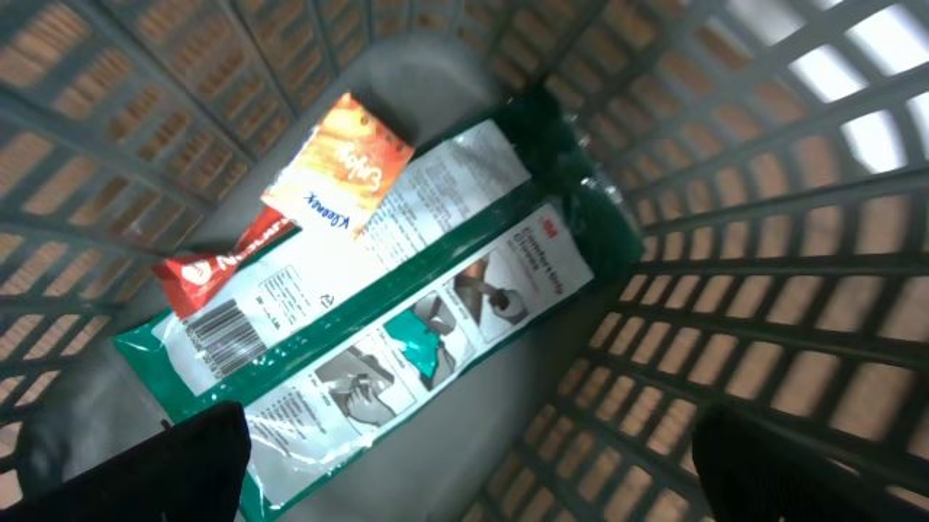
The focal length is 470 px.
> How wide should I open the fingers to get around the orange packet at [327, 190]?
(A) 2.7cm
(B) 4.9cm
B
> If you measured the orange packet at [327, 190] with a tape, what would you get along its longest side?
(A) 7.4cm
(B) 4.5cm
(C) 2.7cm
A
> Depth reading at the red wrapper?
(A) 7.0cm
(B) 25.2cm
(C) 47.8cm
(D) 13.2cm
B
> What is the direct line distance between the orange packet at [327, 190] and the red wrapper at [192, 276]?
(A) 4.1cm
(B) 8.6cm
B
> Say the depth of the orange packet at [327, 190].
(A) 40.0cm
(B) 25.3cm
B
